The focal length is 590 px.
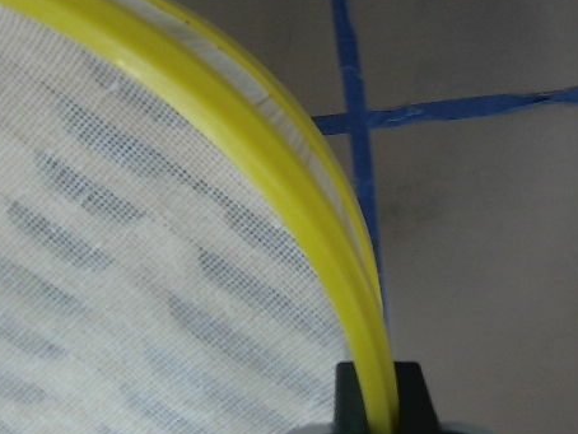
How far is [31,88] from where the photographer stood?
14.4 cm

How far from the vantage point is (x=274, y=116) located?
123mm

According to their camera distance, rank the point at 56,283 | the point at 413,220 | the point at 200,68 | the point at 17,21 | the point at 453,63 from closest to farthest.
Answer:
1. the point at 200,68
2. the point at 17,21
3. the point at 56,283
4. the point at 453,63
5. the point at 413,220

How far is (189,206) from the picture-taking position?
14.9 centimetres

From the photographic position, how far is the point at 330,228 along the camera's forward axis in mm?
116

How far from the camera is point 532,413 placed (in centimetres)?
33.7

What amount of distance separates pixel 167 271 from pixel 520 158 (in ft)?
0.657

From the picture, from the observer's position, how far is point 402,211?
11.85 inches

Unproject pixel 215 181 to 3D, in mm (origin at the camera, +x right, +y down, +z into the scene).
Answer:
(-18, -9, 145)

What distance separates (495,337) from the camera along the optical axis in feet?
1.056

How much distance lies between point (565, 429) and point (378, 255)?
157 millimetres

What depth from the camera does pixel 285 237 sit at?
0.478 feet

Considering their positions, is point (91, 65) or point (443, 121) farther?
point (443, 121)

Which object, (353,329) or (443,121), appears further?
(443,121)

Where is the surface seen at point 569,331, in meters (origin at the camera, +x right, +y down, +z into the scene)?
(0.154, 0.063, 0.318)

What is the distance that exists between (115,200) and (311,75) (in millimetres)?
155

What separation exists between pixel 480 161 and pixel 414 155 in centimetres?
3.3

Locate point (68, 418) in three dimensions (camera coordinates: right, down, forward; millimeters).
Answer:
(-63, 58, 178)

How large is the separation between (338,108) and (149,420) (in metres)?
0.170

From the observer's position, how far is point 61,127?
0.147 metres

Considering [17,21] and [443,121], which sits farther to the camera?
[443,121]

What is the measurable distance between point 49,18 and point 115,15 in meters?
0.012

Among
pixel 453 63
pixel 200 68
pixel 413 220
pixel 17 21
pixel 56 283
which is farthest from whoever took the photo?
pixel 413 220
